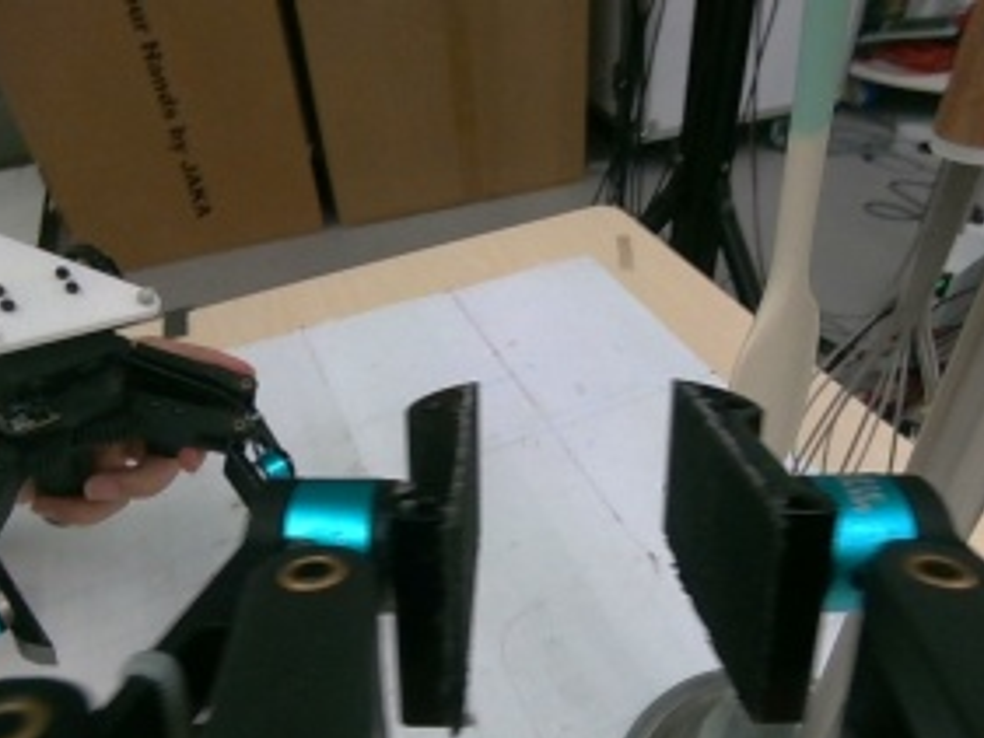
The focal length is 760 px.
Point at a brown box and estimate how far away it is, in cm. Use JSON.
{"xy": [148, 82], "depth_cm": 174.2}
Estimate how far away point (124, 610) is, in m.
0.425
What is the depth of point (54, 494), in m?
0.333
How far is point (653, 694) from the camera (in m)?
0.370
